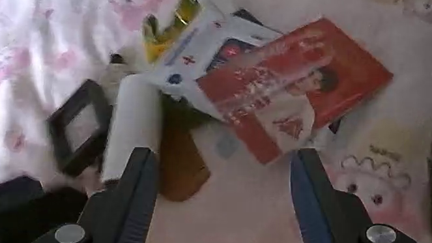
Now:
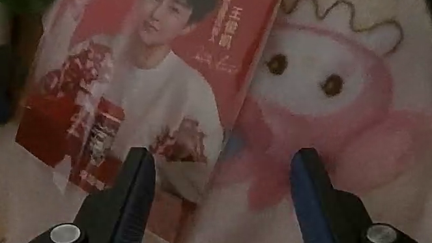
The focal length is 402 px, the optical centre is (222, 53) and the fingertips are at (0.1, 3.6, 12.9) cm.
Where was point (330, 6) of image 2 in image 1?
[379, 164]
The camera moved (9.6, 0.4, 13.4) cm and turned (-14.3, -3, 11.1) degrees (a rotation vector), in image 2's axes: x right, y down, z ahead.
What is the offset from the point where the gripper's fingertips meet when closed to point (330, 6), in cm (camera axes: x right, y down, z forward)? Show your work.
Match in image 1: (379, 164)
Lens distortion: too large to triangulate
Depth ~ 13.0 cm
Right of the camera = (x - centre x) * depth / focal length = (330 - 222) * 13.0 / 402 = 3.5 cm
Down from the camera = (y - centre y) * depth / focal length = (6 - 53) * 13.0 / 402 = -1.5 cm
From the fingertips = (right, down, depth) - fingertips = (3.5, -1.5, 13.0) - (0.1, 3.6, 12.9) = (3.4, -5.1, 0.1) cm
Between the fingers? no
